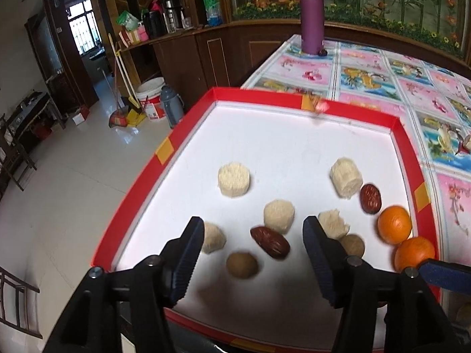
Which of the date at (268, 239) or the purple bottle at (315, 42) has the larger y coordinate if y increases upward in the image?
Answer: the purple bottle
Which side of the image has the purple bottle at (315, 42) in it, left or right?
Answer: right
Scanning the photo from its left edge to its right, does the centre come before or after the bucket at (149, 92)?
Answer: after
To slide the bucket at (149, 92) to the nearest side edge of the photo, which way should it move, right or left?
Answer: left
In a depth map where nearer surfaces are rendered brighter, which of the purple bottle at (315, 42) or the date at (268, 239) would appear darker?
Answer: the purple bottle
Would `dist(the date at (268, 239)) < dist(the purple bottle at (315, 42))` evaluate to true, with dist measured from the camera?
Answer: yes
